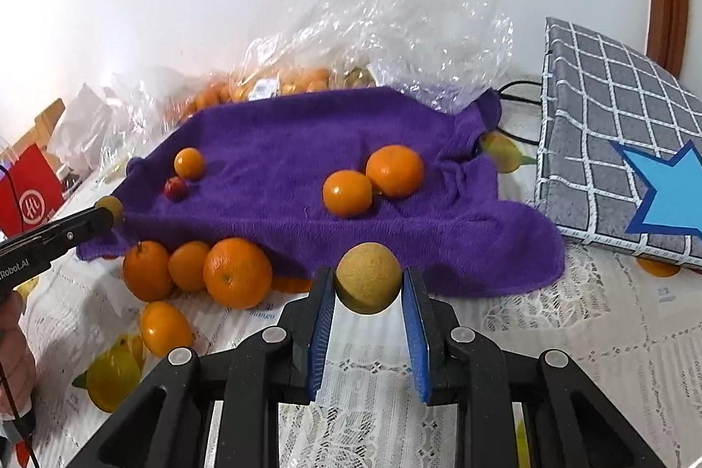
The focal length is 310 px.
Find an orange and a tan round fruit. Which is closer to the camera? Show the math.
Orange: pixel (236, 266), depth ≈ 15.6 cm
Tan round fruit: pixel (369, 271), depth ≈ 11.0 cm
Comparison: 11.0 < 15.6
Closer: tan round fruit
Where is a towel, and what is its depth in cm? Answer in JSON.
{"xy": [270, 154], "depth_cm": 30.3}
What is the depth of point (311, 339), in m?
0.075
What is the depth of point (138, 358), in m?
0.138
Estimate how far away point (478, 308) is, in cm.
15.2
